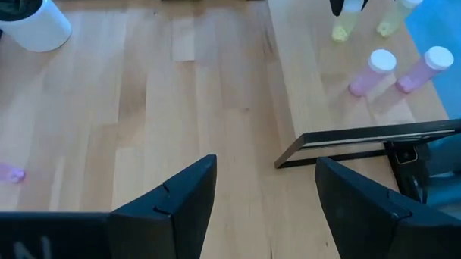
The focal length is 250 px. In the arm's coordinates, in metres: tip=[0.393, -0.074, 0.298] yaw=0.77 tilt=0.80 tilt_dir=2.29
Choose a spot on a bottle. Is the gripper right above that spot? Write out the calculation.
Bottle: at (435, 61)
Going straight down, the gripper lands at: (242, 220)
Gap right in the image ≈ 0.198 m
Gap up in the image ≈ 0.142 m
Image right, in the arm's axes = (cos(yaw), sin(yaw)) = (cos(0.77), sin(0.77)) = (0.718, 0.696)
Image up, in the arm's axes = (-sin(yaw), cos(yaw)) = (-0.696, 0.718)
Move = gap right · image right + gap up · image up = 0.198 · (0.718, 0.696) + 0.142 · (-0.696, 0.718) = (0.043, 0.240) m
Target = tip + move = (0.393, -0.074) + (0.043, 0.240) = (0.436, 0.166) m
Distance to move = √(0.043² + 0.240²) = 0.244 m
Lined up (within 0.02 m)? 0.244 ≥ 0.02, so no
